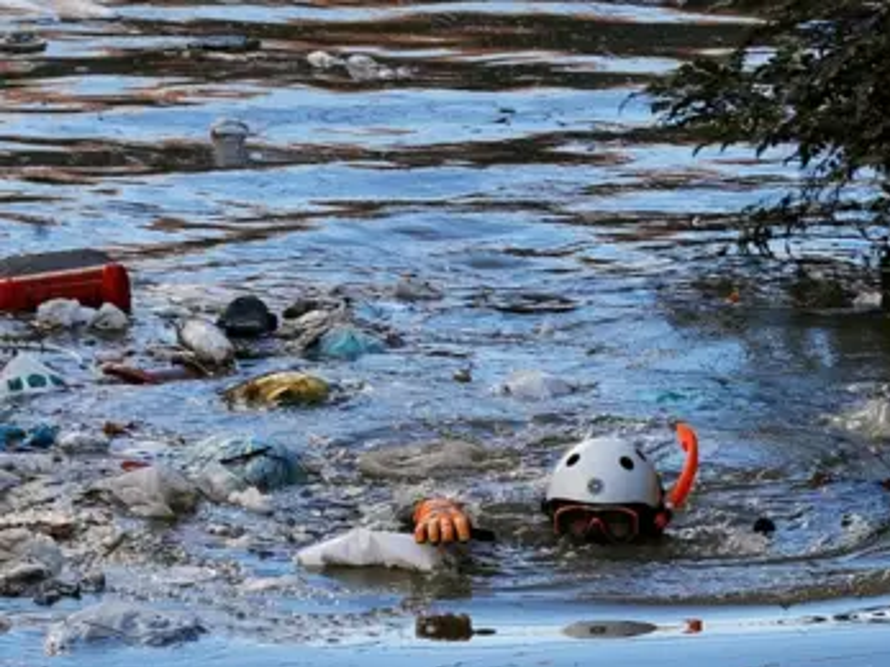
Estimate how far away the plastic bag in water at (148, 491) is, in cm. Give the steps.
Opposite edges: (100, 490), (198, 490)
Actual size ≈ 33.1 cm
Apparent size = 198 - 100 = 98 px
Focal length ≈ 5120 px
Distance from the camera = focal length · actual size / apparent size = 5120 · 33.1 / 98 = 1729.3 cm
